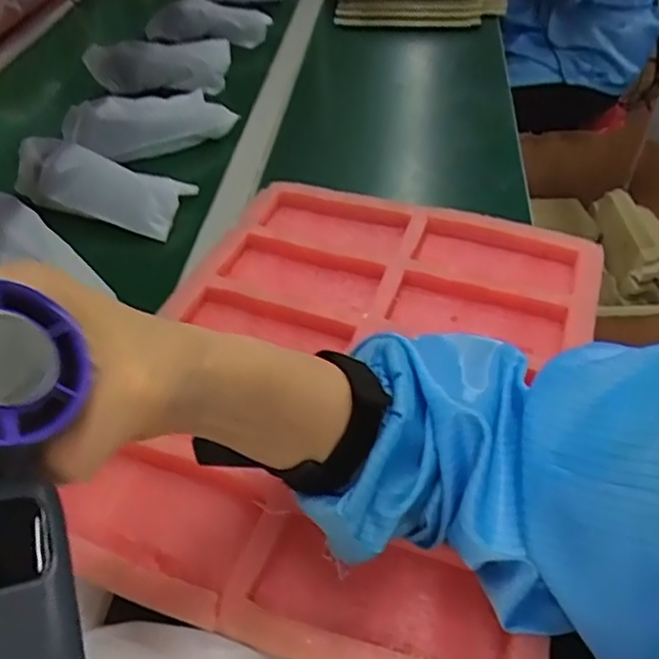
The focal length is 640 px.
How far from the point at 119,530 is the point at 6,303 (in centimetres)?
25.2

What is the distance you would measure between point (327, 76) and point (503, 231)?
0.590m

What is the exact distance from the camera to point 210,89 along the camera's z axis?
862 millimetres

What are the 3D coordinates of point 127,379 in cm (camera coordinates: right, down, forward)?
(-6.8, 1.7, 21.5)

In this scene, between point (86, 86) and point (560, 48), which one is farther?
point (560, 48)

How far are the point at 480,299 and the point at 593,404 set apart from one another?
0.886ft

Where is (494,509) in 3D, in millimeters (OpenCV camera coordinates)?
(84, 92, 328)

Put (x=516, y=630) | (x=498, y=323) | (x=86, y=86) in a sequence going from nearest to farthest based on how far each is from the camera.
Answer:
(x=516, y=630)
(x=498, y=323)
(x=86, y=86)

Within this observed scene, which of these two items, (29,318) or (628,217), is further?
(628,217)

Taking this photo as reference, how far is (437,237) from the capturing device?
621mm

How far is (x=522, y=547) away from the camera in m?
0.305

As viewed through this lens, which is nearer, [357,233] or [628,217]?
[357,233]

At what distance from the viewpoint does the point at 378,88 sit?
1.038 meters

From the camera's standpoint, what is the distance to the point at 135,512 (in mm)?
409

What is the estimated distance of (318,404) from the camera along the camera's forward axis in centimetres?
30.1

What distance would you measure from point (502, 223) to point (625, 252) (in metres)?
0.755

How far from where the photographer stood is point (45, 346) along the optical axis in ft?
0.641

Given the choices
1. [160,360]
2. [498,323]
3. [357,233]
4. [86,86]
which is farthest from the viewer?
[86,86]

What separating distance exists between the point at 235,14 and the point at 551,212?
72.4 cm

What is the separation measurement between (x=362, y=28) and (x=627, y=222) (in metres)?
0.621

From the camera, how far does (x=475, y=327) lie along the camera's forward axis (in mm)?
545

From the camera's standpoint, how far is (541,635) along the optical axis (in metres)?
0.343

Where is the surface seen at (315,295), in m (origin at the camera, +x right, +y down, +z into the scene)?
(-0.012, -0.029, 0.562)
